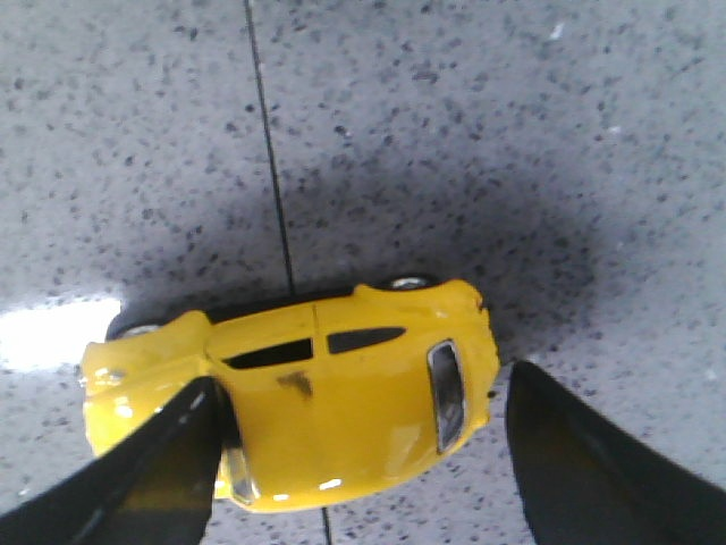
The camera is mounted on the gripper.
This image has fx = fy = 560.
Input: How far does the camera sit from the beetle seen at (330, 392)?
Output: 11.1 cm
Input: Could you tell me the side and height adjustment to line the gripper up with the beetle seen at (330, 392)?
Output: left by 0.9 cm / up by 0.7 cm
